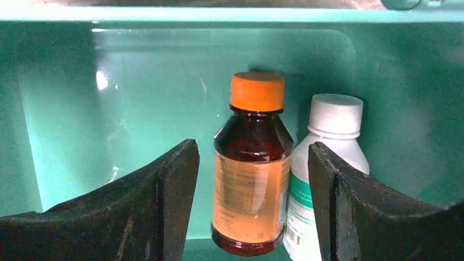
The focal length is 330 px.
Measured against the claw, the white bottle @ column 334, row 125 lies right.
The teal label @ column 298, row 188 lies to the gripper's right.
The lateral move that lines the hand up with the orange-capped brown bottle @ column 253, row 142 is 0.003 m to the left.
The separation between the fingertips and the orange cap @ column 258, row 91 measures 0.028 m.
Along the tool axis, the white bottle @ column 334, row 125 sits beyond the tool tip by 0.021 m.
